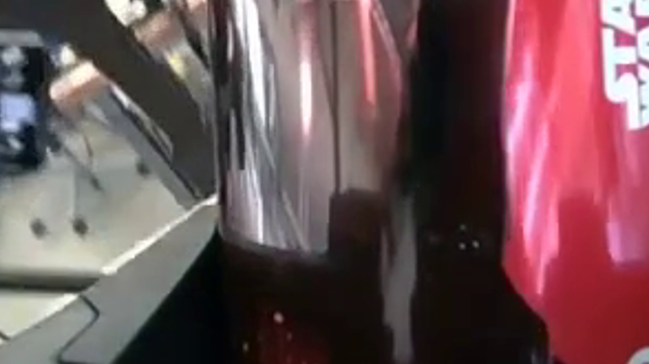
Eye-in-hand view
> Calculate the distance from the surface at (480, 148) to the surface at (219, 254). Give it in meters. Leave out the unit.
0.038
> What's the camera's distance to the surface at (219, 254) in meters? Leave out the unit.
0.096
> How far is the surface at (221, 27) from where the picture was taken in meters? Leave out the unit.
0.090
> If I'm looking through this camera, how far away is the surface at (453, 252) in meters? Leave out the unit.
0.080
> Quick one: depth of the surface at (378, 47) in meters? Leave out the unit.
0.080
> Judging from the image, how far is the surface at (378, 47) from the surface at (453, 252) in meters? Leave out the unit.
0.024
